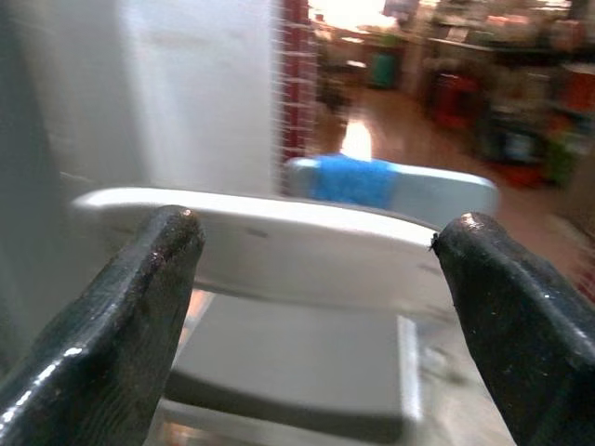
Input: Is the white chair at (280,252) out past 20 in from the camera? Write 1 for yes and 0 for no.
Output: 0
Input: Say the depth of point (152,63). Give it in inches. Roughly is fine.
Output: 32 in
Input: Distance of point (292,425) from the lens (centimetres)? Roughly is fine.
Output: 50 cm
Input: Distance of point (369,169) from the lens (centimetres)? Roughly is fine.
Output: 66 cm
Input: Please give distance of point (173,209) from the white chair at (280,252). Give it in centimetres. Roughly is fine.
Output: 23 cm
